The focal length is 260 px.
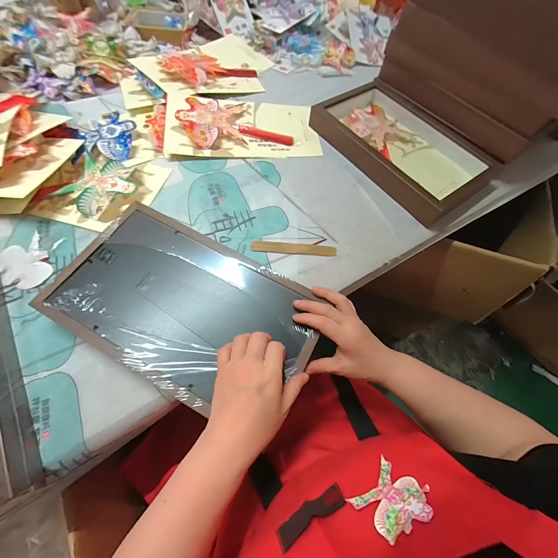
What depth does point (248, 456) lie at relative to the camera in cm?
24.3

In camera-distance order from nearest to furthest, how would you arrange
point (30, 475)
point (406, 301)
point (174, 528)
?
point (174, 528)
point (30, 475)
point (406, 301)

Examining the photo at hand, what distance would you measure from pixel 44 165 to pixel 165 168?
0.648 feet

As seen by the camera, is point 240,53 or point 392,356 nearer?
point 392,356

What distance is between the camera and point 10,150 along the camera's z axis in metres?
0.43

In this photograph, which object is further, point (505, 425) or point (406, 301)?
point (406, 301)

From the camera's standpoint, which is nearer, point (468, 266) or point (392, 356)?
point (392, 356)

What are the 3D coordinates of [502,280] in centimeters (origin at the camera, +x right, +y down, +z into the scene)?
(47.0, 0.3, 54.3)

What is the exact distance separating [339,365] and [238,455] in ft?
0.51

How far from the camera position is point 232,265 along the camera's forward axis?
1.239ft

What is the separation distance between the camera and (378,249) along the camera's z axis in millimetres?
455

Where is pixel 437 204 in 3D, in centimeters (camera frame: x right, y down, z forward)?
(27.4, -12.8, 44.8)

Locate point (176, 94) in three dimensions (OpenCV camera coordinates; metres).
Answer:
(-0.228, -0.410, 0.581)

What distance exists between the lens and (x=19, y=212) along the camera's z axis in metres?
0.44

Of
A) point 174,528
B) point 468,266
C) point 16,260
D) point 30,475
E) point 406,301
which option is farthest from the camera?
point 406,301

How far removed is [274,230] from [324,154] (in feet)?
0.75

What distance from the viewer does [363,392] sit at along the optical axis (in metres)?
0.45

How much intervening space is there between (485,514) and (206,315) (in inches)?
12.39

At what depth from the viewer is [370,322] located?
28.02 inches

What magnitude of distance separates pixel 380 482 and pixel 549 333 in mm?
1100

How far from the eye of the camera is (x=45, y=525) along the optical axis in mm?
455

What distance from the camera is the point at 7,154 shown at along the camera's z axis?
16.75 inches

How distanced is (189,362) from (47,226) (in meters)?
0.37
